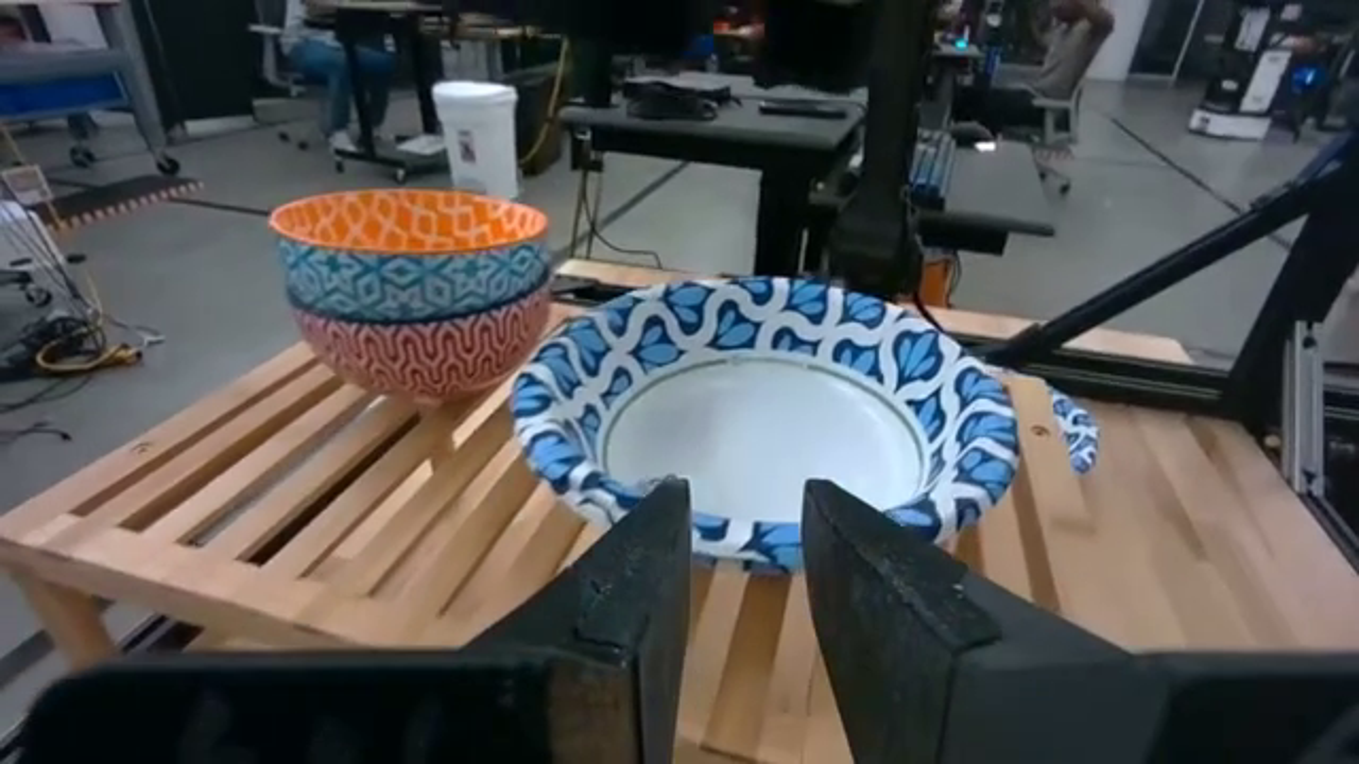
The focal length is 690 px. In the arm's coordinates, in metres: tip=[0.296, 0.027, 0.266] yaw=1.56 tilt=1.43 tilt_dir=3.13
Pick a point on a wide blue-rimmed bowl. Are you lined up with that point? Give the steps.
Wide blue-rimmed bowl: at (769, 417)
Going straight down, the gripper lands: below the picture
Gap right in the picture ≈ 0.029 m
Gap up in the picture ≈ 0.166 m
Picture right, in the arm's axes = (cos(yaw), sin(yaw)) = (cos(1.56), sin(1.56)) = (0.011, 1.000)
Picture up, in the arm's axes = (-sin(yaw), cos(yaw)) = (-1.000, 0.011)
Move = gap right · picture right + gap up · picture up = 0.029 · (0.011, 1.000) + 0.166 · (-1.000, 0.011) = (-0.166, 0.031) m
Target = tip + move = (0.296, 0.027) + (-0.166, 0.031) = (0.130, 0.058) m
Length of the move = √((-0.166)² + 0.031²) = 0.169 m
Lined up (within 0.02 m)? 0.169 ≥ 0.02, so no
